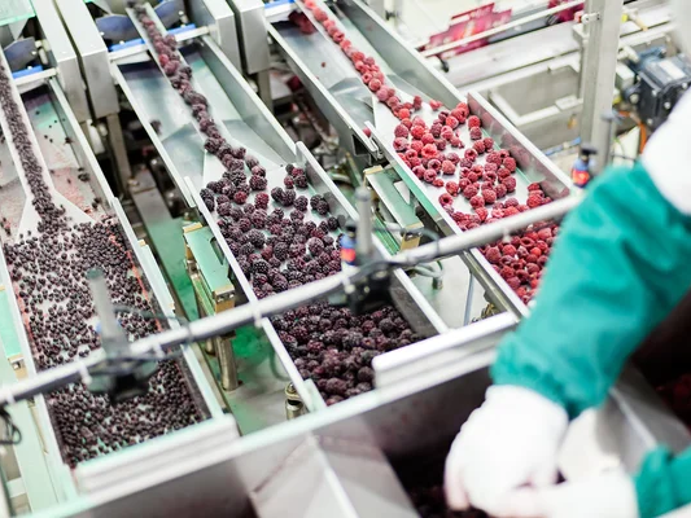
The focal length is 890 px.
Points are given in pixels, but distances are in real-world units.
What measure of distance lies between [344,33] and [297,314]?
5.13 feet

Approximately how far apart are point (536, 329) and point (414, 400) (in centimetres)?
33

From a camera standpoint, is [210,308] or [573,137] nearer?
[210,308]

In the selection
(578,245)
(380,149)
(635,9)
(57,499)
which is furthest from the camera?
(635,9)

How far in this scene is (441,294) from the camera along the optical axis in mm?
3149

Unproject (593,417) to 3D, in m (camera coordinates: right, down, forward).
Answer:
(0.45, 0.29, 1.64)

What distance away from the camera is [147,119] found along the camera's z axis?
10.9 feet

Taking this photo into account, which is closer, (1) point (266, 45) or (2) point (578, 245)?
(2) point (578, 245)

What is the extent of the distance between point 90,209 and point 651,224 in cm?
217

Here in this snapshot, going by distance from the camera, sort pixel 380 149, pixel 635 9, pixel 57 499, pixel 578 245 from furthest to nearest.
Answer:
pixel 635 9 → pixel 380 149 → pixel 57 499 → pixel 578 245

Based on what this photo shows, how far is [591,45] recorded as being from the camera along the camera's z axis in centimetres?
343

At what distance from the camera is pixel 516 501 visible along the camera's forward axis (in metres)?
1.48

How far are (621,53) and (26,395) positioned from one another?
3026 millimetres

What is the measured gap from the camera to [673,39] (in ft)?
12.7

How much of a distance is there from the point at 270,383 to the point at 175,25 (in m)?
1.81

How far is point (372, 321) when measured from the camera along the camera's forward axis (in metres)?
2.57

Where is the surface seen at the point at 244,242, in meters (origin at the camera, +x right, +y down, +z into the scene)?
(-0.32, -0.05, 2.84)

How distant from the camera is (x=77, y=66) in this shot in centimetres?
341

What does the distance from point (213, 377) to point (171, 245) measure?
0.78m

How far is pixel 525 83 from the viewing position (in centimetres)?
389

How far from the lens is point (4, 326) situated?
110 inches

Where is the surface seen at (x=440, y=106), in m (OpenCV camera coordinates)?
(0.35, -0.57, 3.32)
